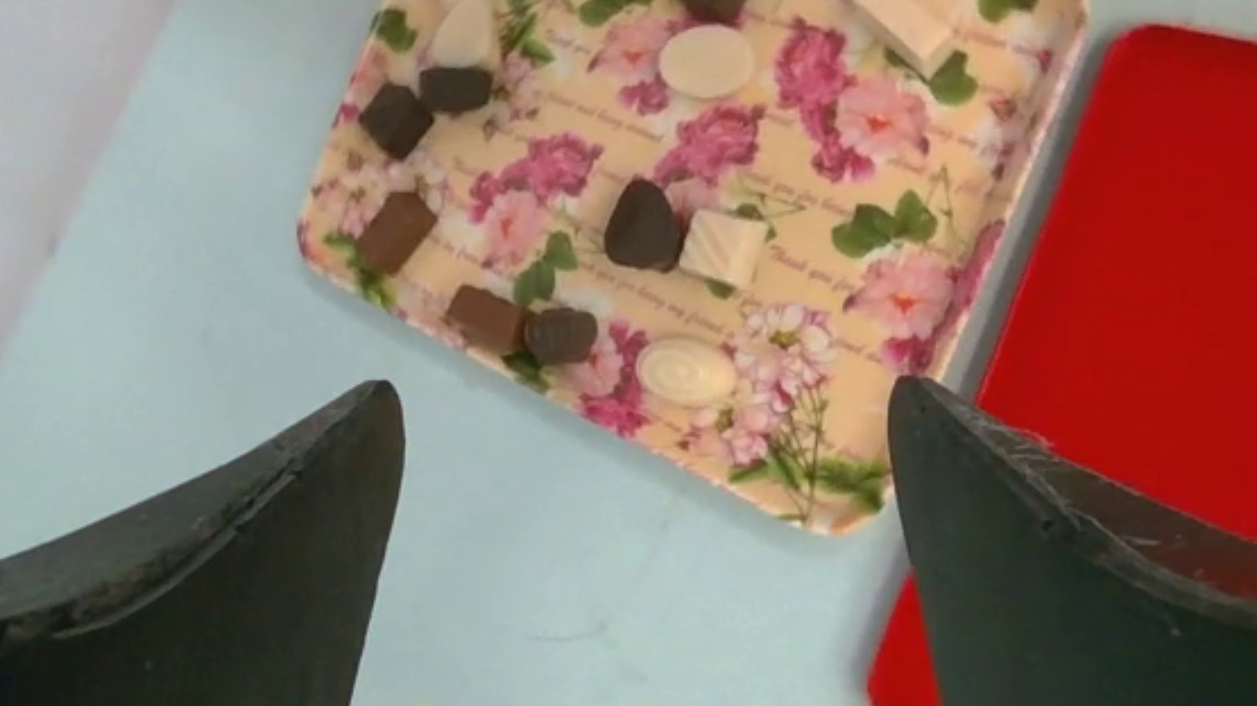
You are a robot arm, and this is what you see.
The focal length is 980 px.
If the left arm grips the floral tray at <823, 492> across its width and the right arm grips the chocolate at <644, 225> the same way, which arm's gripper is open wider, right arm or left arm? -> left arm
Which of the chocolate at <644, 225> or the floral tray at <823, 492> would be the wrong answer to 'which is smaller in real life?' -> the floral tray
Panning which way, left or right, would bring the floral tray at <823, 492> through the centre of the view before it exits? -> right
